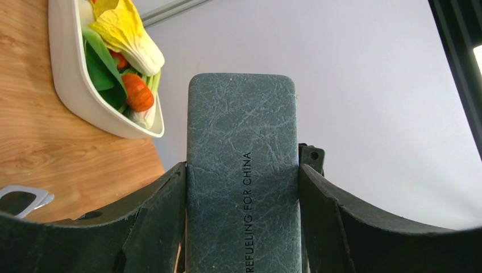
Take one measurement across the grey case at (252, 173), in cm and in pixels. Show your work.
Real span ≈ 6.0 cm
Endpoints: (187, 173), (297, 173)
Span in the image = 297 − 187 = 110 px
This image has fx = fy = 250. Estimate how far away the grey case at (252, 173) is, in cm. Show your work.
Depth = focal length × real span ÷ span in the image = 250 × 6.0 ÷ 110 = 13.6 cm
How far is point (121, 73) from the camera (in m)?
0.58
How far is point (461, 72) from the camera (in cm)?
201.0
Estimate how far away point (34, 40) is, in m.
0.42
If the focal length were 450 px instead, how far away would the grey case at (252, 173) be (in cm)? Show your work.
Depth = focal length × real span ÷ span in the image = 450 × 6.0 ÷ 110 = 24.5 cm
